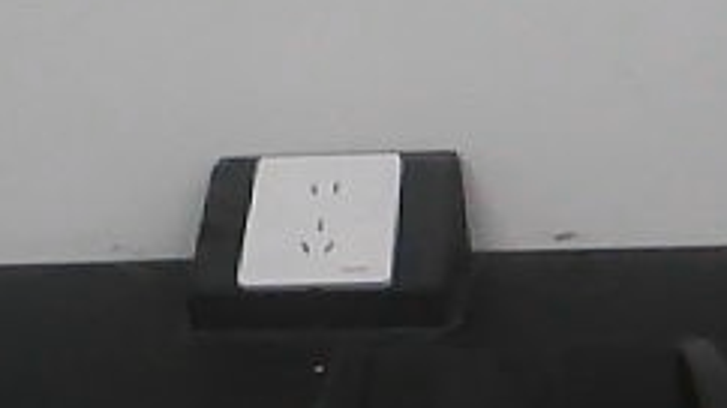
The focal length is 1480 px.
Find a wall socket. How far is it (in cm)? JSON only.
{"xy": [325, 211], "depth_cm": 82.7}
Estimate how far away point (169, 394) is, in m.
0.758
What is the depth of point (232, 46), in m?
0.843
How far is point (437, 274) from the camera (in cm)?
80.3
